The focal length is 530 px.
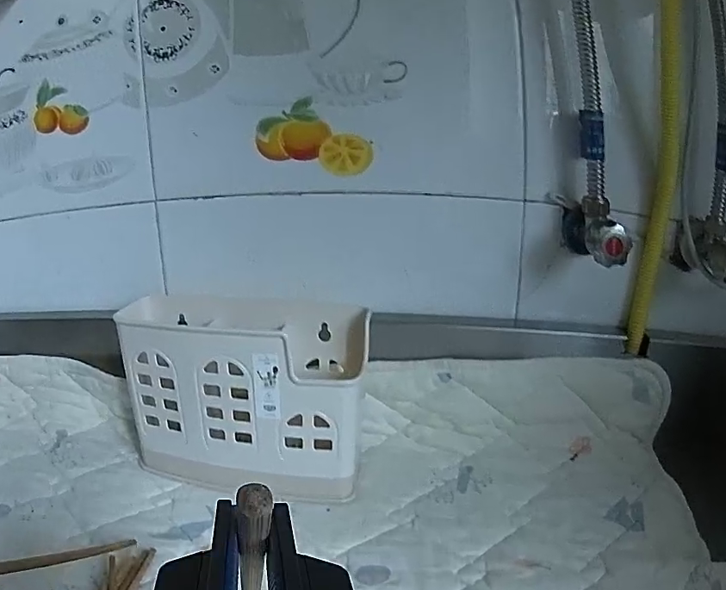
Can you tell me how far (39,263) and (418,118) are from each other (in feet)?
1.316

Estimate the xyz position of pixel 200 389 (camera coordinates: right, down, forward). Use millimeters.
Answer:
(-120, 70, 376)

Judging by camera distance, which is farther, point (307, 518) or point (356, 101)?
point (356, 101)

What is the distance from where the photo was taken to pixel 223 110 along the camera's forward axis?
43.4cm

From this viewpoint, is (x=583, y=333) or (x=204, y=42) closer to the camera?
(x=204, y=42)

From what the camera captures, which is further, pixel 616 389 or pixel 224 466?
pixel 616 389

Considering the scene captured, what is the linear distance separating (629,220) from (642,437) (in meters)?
0.206

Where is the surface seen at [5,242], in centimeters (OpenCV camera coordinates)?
(-37.3, -7.1, 47.3)

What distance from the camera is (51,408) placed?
0.476 m

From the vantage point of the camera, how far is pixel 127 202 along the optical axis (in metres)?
0.463

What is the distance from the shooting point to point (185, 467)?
40.2 cm

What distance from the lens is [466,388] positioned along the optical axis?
0.458 m

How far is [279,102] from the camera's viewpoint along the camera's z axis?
43.2 cm

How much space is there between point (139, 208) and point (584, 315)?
42.7 centimetres

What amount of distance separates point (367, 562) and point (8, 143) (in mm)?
513

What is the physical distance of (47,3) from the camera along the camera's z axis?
1.307 feet

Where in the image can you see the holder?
(243, 399)

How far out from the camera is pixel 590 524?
368 mm
